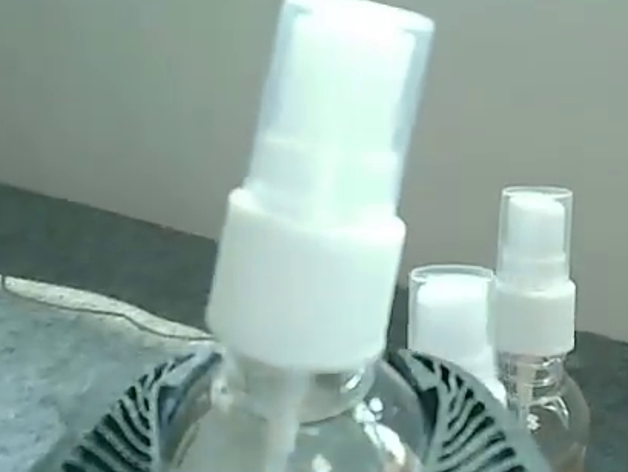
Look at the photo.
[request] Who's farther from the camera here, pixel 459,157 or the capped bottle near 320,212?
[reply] Pixel 459,157 sits farther back.
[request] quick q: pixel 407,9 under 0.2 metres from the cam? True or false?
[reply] False
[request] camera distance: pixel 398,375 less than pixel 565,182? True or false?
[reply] True
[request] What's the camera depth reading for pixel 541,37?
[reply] Its depth is about 0.327 metres.
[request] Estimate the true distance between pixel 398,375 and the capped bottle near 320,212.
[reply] 0.034 metres
